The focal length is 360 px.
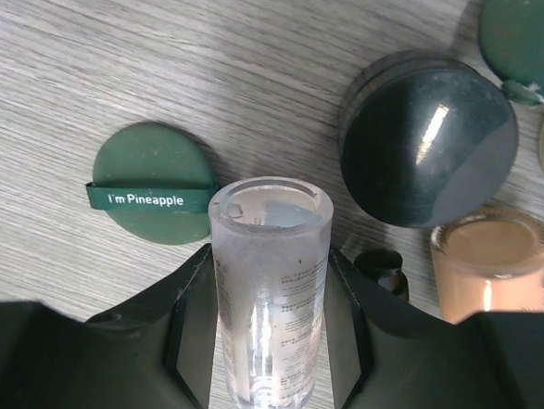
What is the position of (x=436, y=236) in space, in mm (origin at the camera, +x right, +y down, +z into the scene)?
(58, 11, 126)

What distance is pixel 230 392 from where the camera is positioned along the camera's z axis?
0.527 ft

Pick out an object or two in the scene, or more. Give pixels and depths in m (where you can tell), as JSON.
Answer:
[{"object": "clear cylindrical tube", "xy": [270, 219]}, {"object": "dark green round disc", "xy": [149, 168], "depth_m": 0.134}]

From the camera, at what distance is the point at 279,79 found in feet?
0.393

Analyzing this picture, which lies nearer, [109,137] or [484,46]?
[484,46]

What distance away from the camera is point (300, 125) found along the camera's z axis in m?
0.127

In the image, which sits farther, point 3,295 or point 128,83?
point 3,295

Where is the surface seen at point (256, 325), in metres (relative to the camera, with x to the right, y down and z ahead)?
(-0.005, 0.042, 0.126)

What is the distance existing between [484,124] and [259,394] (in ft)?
0.417

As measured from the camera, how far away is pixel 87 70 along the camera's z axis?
12.8 cm

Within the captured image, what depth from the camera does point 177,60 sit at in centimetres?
12.2

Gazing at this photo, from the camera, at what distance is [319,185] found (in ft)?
0.449

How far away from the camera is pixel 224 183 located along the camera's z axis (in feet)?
0.466

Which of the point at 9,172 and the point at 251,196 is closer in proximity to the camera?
the point at 251,196

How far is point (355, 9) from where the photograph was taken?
0.107 metres

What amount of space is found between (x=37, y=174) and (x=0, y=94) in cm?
3.3

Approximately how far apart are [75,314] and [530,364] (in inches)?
8.33
